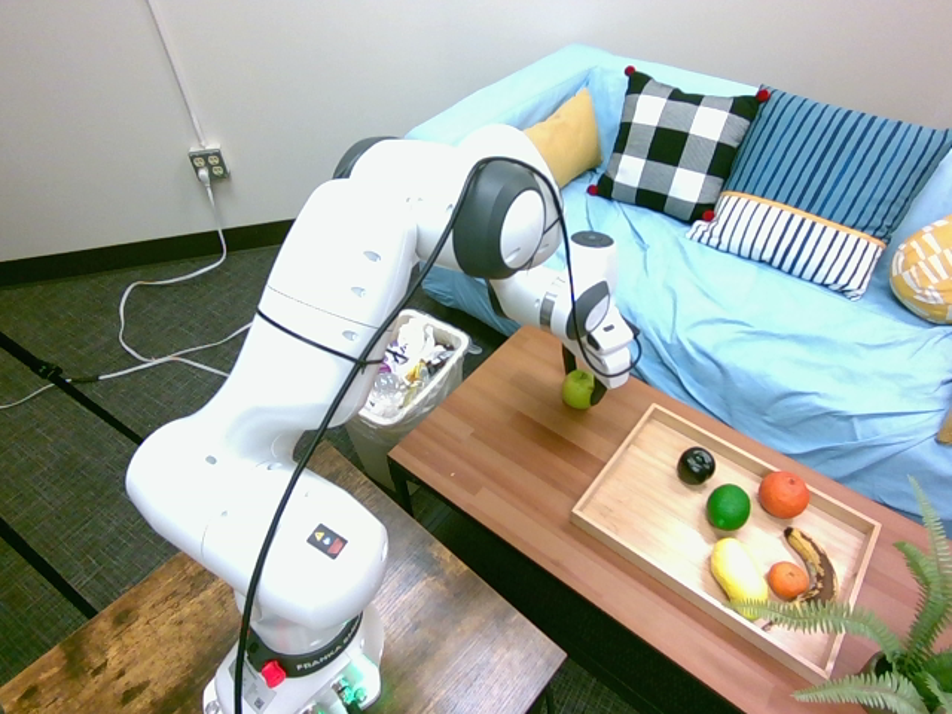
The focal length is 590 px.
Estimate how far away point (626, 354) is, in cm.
98.1
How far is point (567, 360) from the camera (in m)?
1.146
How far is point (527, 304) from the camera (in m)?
0.898
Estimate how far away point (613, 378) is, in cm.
99.2
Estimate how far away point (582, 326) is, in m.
0.875
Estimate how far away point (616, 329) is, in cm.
97.3
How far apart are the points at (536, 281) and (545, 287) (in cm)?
1.9
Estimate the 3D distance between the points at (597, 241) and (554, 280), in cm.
9.0
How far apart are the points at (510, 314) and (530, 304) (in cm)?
4.3
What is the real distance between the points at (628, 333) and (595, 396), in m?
0.165
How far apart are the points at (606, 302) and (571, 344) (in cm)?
19.8
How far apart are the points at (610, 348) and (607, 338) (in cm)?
1.8
